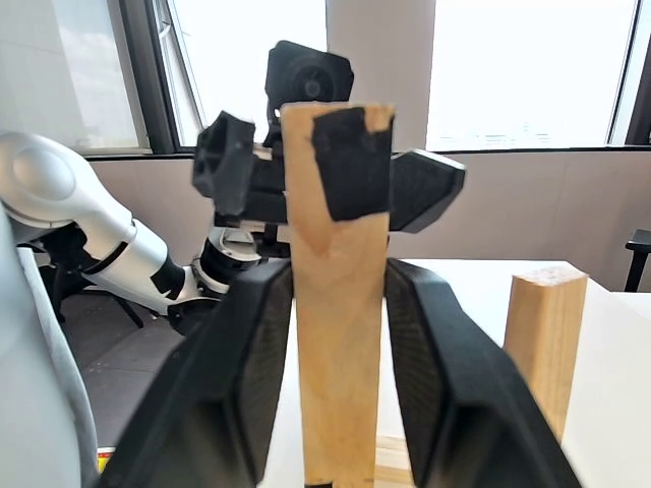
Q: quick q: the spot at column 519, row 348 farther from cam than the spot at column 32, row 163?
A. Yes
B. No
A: B.
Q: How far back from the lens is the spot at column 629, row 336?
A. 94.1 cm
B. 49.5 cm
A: B.
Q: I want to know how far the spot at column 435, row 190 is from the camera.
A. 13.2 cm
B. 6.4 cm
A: A.
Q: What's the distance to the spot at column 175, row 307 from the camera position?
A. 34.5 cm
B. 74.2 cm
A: A.
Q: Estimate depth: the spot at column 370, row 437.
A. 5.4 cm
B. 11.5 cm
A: B.
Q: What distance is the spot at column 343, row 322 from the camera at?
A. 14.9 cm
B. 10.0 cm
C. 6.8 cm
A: B.
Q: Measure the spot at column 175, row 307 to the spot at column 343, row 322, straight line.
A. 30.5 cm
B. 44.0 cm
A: A.
